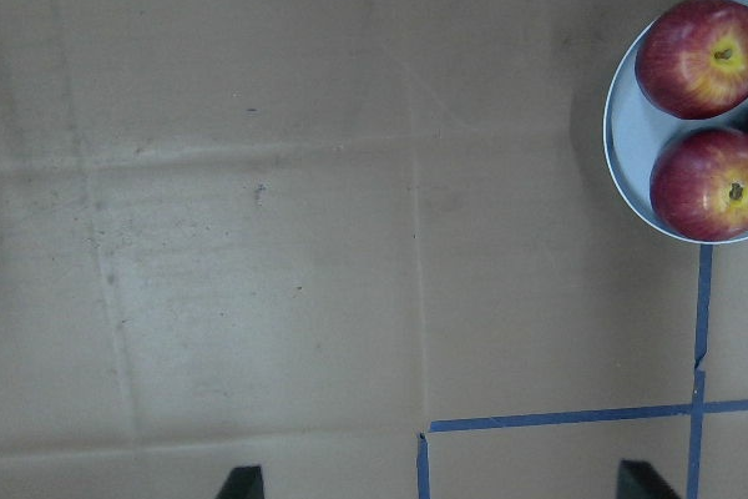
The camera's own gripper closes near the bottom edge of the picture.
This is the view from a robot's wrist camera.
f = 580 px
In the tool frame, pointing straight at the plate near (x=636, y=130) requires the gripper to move up.
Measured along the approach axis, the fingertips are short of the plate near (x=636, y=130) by 0.291 m.
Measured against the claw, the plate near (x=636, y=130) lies right.
